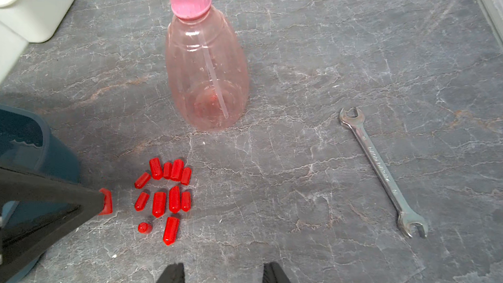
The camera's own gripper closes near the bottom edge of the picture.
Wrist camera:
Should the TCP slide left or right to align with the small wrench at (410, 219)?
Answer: The small wrench at (410, 219)? right.
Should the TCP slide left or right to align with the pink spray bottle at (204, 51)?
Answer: The pink spray bottle at (204, 51)? left.
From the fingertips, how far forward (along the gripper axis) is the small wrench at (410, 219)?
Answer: About 9.7 cm along the axis.
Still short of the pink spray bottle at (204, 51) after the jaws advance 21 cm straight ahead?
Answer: No
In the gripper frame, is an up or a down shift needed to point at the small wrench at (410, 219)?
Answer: Move down.
